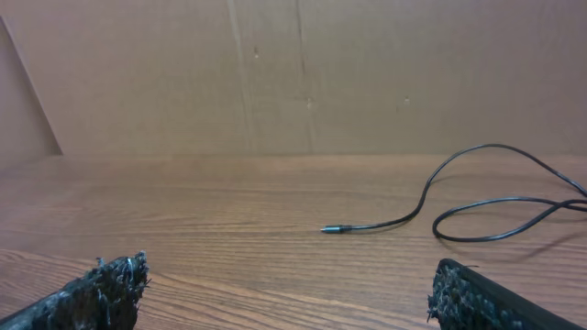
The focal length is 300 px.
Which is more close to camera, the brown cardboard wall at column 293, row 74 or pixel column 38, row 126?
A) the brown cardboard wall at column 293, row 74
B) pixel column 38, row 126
A)
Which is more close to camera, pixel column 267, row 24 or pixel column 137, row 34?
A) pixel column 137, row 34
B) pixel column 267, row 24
B)
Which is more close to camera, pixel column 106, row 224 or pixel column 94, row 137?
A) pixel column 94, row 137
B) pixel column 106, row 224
B)
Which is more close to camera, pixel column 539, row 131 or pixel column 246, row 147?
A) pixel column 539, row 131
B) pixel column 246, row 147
A)
